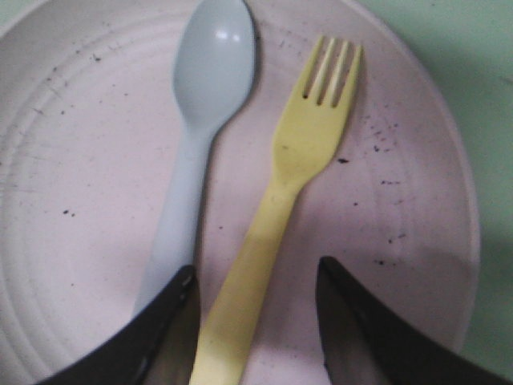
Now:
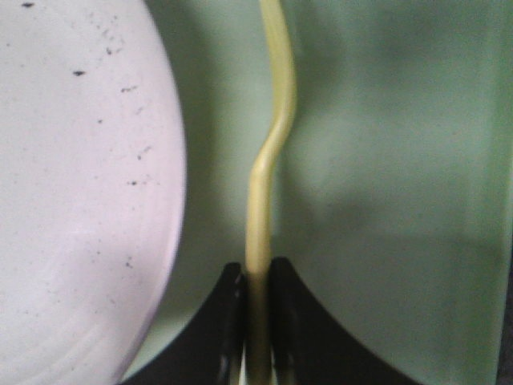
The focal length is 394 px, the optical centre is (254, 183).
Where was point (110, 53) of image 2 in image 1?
[377, 150]
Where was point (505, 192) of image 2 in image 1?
out of view
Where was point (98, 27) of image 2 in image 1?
[371, 128]
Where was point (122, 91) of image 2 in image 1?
[382, 182]
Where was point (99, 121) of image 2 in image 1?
[355, 203]
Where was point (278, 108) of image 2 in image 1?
out of view
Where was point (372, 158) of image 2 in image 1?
out of view
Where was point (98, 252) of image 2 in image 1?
hidden
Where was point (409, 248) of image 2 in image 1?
out of view
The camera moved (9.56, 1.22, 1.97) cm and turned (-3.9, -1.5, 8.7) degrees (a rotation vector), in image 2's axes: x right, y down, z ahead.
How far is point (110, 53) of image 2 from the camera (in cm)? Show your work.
In image 1: (377, 150)
Lens distortion: small
Corrected for the turn = (377, 150) rotated by (3.9, 1.5, -8.7) degrees = (381, 103)
Parallax in x = 381 - 110 = 271 px
Pixels from centre = 381 - 254 = 127 px
Depth = (focal length * move right - pixels from centre * move ahead) / parallax = (394 * 9.56 - 127 * 1.97) / 271 = (3766.64 - 250.19) / 271 = 3516.45 / 271 = 13.0 cm
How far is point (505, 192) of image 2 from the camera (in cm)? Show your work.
In image 1: out of view, so can't triangulate
Depth ~ 11.9 cm
